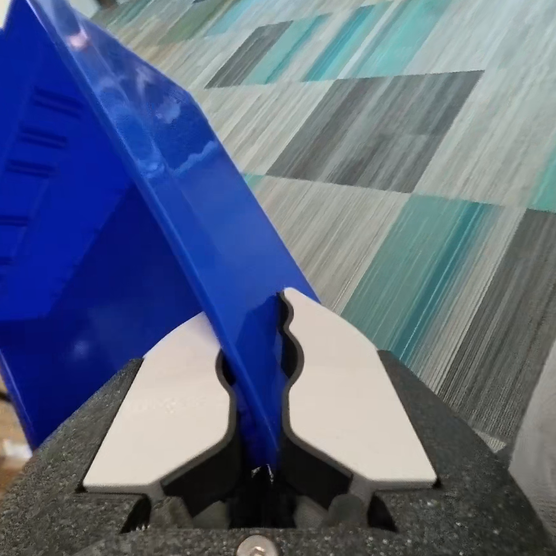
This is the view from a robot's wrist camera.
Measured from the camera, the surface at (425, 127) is 2.00 metres away.
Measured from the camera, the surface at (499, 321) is 1.27 metres away.
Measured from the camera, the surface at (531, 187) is 1.55 metres away.
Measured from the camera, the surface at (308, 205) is 1.97 metres away.
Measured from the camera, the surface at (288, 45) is 3.19 metres away.
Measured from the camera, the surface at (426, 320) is 1.36 metres away.
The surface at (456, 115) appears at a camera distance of 1.96 metres.
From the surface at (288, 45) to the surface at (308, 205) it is 1.97 metres.
